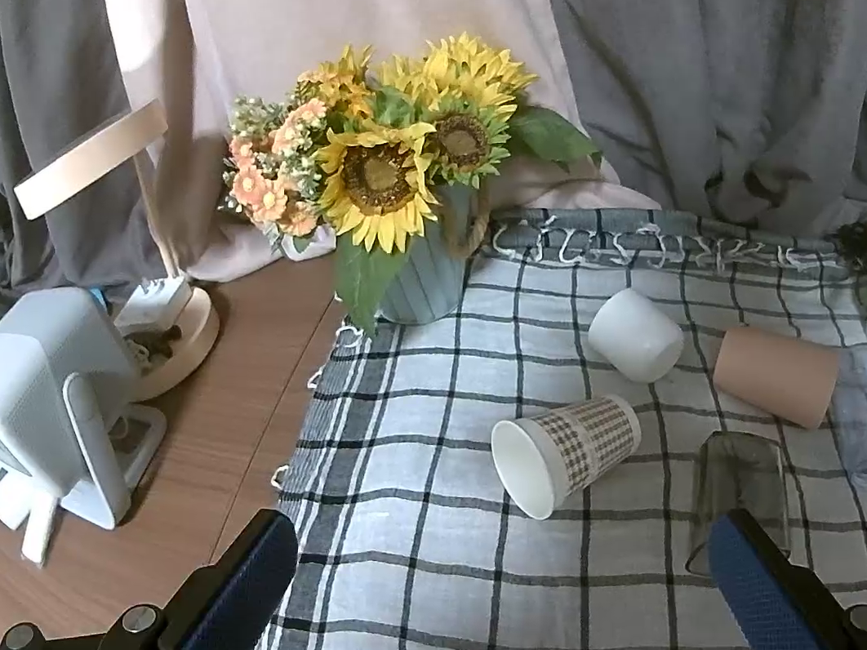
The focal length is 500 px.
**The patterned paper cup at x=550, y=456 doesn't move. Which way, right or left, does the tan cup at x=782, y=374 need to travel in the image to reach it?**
left

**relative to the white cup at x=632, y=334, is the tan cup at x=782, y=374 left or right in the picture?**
right

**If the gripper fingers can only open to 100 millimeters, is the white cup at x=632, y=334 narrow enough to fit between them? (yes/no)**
yes

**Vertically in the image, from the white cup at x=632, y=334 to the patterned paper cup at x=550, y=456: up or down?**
down

